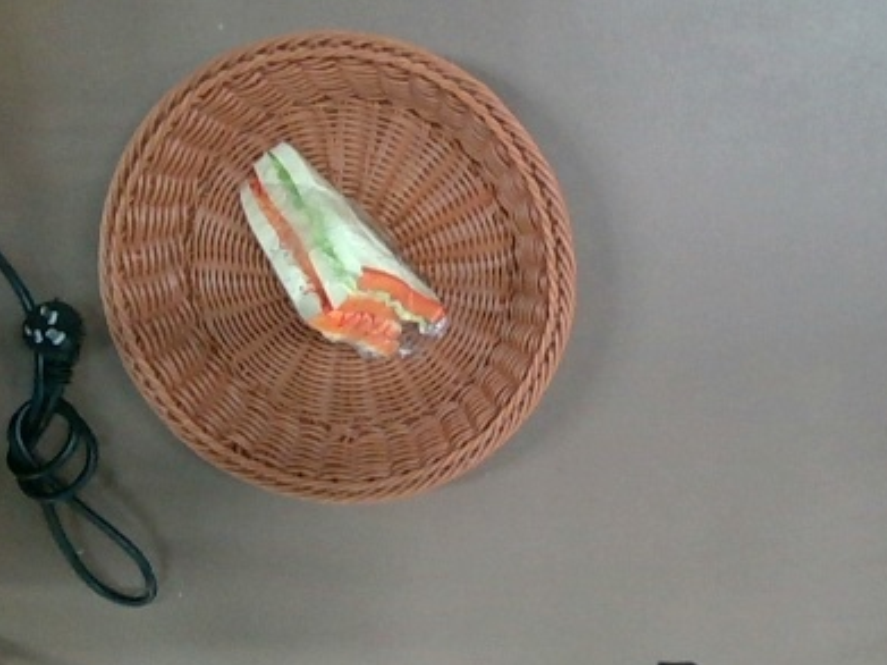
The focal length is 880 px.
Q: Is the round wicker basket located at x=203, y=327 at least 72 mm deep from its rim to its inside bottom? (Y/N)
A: N
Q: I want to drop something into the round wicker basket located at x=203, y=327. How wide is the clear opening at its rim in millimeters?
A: 275
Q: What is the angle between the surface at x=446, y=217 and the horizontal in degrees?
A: 1
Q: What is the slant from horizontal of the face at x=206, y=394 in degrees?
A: 51
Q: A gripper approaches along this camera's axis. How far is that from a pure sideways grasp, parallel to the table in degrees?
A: 77
